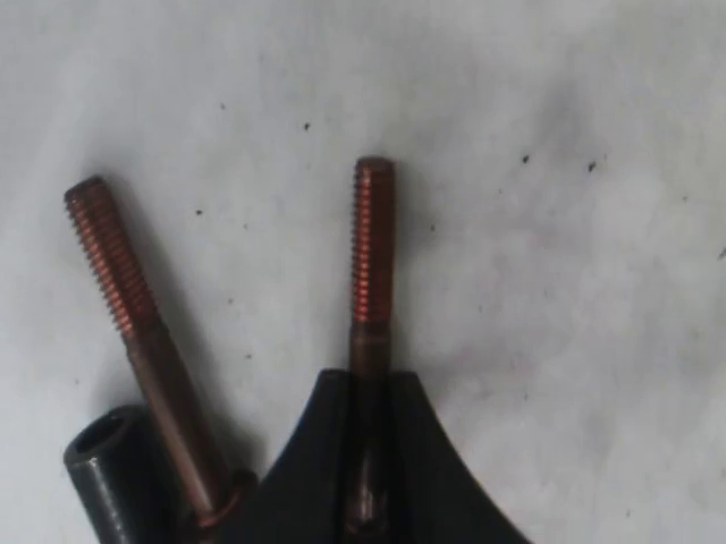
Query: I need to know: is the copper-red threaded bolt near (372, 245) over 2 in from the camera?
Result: Yes.
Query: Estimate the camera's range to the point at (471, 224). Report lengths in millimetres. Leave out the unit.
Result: 116
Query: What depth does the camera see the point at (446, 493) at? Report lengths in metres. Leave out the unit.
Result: 0.080
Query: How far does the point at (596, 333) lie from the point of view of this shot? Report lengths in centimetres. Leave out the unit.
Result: 12.3
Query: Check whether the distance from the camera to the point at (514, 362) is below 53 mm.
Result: No.
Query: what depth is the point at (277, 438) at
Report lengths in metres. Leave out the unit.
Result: 0.134
